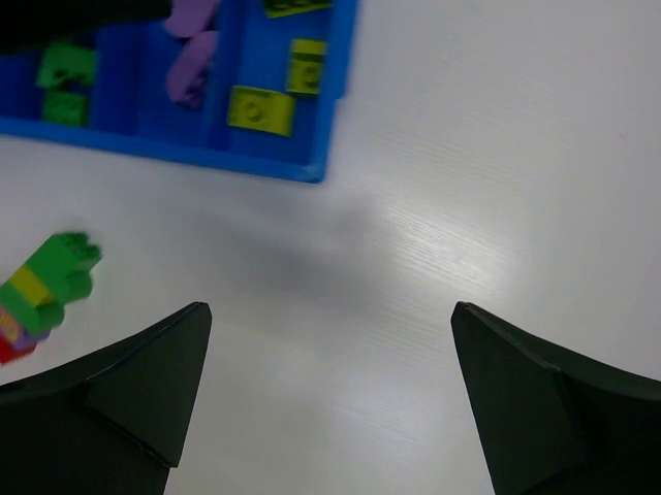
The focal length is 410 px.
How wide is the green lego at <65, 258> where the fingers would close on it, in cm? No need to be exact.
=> 5
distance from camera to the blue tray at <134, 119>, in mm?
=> 336
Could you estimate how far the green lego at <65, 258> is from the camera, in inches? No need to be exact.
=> 13
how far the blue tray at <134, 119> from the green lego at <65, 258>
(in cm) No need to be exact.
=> 13
